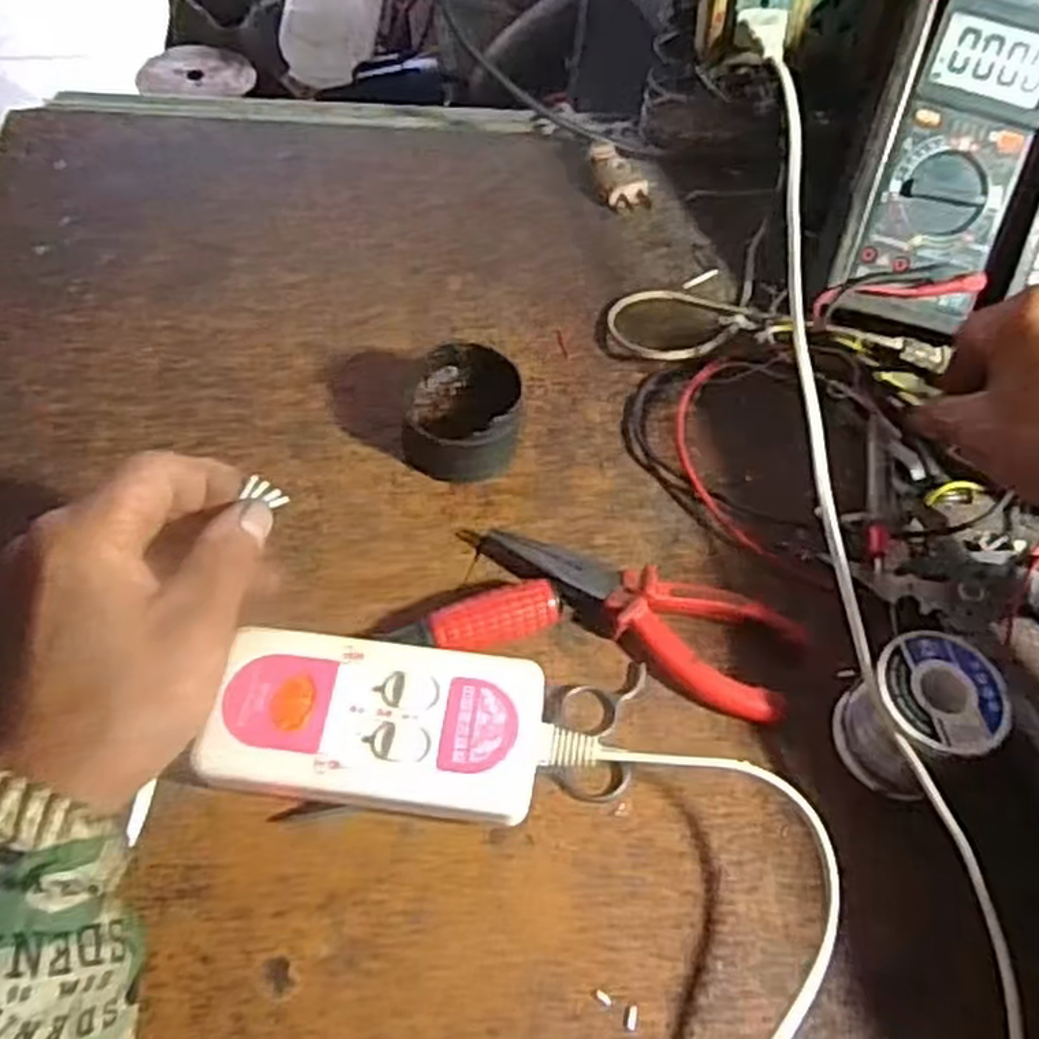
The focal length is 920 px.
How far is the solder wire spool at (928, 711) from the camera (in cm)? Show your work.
Edges: (842, 762), (994, 663)
True span across the line of sight ≈ 7.4 cm
Apparent span = √((994 - 842)² + (762 - 663)²) = 181 px
Distance from the camera = focal length · true span / apparent span = 920 · 7.4 / 181 = 37.6 cm
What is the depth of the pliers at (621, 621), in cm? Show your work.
Edges: (461, 535), (802, 648)
True span across the line of sight ≈ 15.9 cm
Apparent span = √((802 - 461)² + (648 - 535)²) = 359 px
Distance from the camera = focal length · true span / apparent span = 920 · 15.9 / 359 = 40.7 cm
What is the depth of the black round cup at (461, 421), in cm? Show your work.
Edges: (461, 341), (461, 483)
True span across the line of sight ≈ 7.0 cm
Apparent span = 483 - 341 = 142 px
Distance from the camera = focal length · true span / apparent span = 920 · 7.0 / 142 = 45.4 cm
